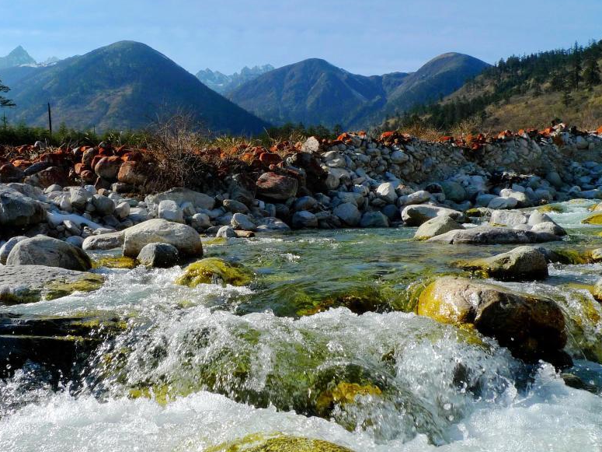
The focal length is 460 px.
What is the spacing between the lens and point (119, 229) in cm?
951

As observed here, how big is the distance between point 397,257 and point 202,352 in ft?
12.9

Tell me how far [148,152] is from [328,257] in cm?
745

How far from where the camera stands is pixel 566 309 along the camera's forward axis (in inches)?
169

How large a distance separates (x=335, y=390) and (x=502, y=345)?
1.53 metres

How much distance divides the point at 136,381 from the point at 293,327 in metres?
1.28

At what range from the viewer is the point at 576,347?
386 cm

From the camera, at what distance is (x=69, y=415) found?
269 cm

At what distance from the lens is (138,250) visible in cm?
690

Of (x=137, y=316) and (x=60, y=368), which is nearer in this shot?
(x=60, y=368)

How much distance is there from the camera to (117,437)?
8.13ft

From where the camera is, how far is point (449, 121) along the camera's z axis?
55.6 m

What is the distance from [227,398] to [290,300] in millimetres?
1796

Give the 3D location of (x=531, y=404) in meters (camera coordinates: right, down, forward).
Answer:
(1.49, 1.16, 3.07)

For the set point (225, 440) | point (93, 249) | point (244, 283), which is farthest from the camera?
point (93, 249)

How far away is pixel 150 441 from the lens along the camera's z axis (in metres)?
2.44

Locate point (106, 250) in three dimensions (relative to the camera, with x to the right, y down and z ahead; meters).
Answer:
(-3.31, 0.41, 7.61)

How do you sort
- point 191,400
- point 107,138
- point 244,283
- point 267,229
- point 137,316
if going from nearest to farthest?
point 191,400
point 137,316
point 244,283
point 267,229
point 107,138

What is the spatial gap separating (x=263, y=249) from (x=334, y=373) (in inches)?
186

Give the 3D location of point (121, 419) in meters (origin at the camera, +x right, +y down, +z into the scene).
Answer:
(-1.08, 1.16, 2.67)

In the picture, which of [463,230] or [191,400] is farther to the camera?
[463,230]

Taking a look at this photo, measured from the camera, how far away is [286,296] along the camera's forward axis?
4759 millimetres
